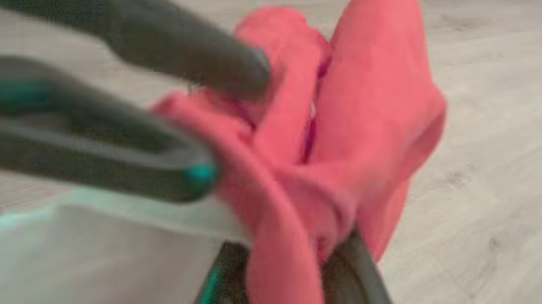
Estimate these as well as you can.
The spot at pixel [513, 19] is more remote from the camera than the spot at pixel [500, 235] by 38.1 inches.
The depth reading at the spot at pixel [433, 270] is 31.5 inches.
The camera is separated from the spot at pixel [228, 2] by 48.7 inches.
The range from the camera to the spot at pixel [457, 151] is 42.0 inches.
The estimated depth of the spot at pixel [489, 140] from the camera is 45.0 inches.
